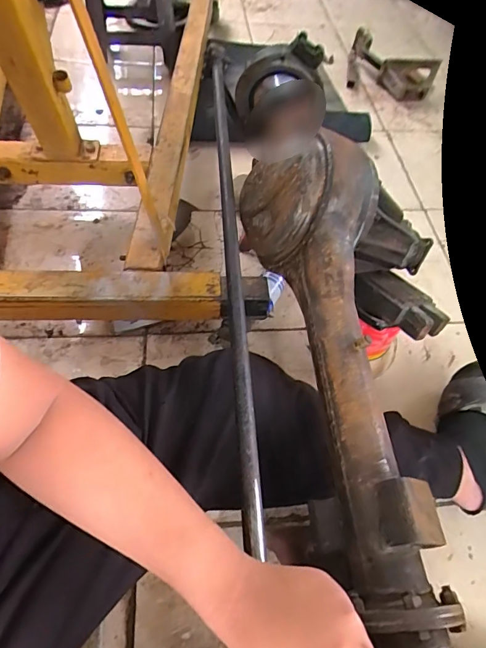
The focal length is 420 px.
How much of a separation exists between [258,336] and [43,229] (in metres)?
0.603

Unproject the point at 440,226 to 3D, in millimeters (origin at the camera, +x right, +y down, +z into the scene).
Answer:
(506, -251, 1076)

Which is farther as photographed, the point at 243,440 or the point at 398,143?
the point at 398,143

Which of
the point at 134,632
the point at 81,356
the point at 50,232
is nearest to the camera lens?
the point at 134,632

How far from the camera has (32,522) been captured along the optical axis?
384 millimetres

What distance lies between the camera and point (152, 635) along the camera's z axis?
0.642 m

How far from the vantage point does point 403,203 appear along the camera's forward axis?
43.66 inches

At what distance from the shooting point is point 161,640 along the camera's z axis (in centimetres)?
64.0

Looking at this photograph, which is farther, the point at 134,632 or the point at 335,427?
the point at 134,632

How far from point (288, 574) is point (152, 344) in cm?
62.7

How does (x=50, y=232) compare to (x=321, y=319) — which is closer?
(x=321, y=319)

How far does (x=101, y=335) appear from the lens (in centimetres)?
91.3

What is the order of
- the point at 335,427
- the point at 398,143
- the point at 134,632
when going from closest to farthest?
1. the point at 335,427
2. the point at 134,632
3. the point at 398,143

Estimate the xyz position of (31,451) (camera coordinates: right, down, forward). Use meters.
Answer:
(-0.181, 0.109, 0.357)

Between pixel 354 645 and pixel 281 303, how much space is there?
28.62 inches

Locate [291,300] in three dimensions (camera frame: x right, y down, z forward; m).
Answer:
(0.113, -0.054, 0.977)

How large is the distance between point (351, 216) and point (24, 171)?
0.767 meters

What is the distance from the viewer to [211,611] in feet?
1.082

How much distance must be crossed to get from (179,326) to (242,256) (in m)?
0.237

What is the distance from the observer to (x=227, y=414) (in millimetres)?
520

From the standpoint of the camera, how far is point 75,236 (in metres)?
1.040

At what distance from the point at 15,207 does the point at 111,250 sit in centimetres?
27.8

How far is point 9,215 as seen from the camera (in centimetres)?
104.4
